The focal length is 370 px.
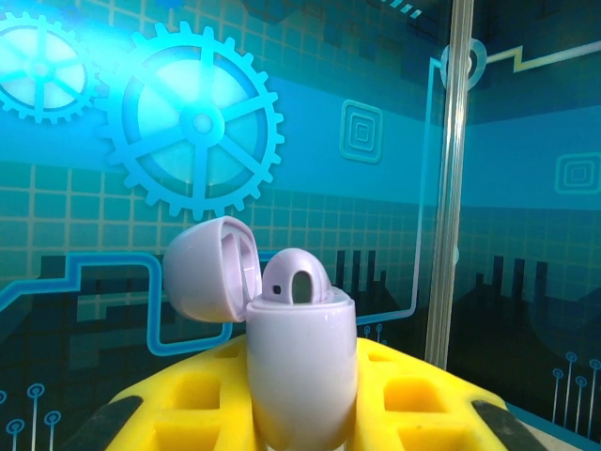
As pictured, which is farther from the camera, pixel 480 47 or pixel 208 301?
pixel 480 47

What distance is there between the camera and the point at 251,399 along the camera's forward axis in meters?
0.062

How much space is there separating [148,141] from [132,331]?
26.7cm

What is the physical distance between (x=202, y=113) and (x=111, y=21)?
0.526ft

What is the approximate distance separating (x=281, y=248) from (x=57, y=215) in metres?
0.336

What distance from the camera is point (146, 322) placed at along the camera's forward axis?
0.520 m

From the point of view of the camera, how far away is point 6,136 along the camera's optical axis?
0.420 metres

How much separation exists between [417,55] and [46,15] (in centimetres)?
69.8

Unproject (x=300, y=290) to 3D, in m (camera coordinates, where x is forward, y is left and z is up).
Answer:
(0.065, 0.000, -0.012)

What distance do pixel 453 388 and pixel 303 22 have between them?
2.297ft

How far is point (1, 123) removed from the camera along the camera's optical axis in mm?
418

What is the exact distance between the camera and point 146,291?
51.9 centimetres

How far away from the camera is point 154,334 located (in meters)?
0.527

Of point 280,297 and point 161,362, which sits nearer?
point 280,297

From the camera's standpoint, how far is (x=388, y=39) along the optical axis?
2.512ft

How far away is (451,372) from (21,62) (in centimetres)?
99.1

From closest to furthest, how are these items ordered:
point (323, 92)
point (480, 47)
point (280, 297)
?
point (280, 297) → point (323, 92) → point (480, 47)

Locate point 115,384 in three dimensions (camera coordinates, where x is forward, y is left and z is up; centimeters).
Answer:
(50.0, 25.5, -22.1)

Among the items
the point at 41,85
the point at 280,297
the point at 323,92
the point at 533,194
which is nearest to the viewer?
the point at 280,297

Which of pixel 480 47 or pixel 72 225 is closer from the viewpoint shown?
pixel 72 225

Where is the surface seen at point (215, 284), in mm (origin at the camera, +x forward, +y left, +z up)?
(71, 17, -12)

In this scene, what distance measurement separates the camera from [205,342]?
57.2cm

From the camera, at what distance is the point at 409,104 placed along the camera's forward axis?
815 millimetres
